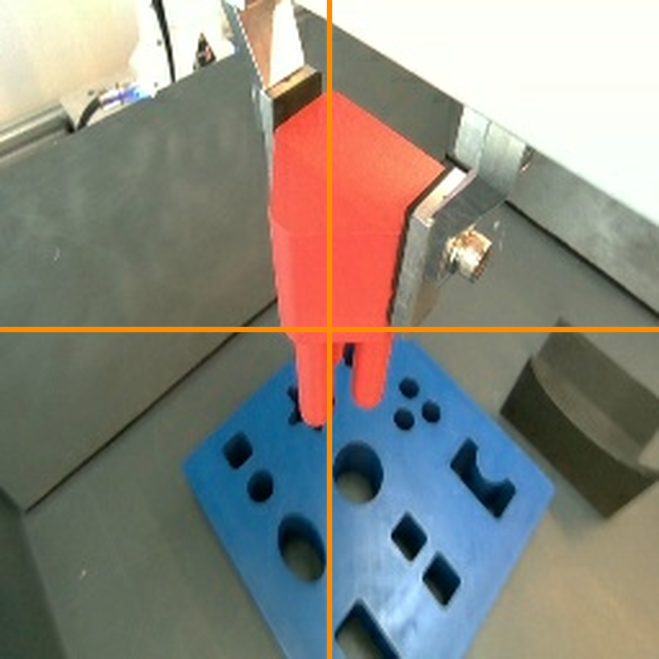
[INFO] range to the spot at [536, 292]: 51.0 centimeters
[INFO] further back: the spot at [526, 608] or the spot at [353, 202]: the spot at [526, 608]
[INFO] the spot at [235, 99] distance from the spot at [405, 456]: 34.2 centimeters
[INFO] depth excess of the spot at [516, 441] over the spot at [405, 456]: 6.4 centimeters
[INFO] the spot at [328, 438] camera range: 35.6 centimeters
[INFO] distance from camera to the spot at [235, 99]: 45.2 centimeters
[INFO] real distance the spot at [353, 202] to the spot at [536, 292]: 47.0 centimeters
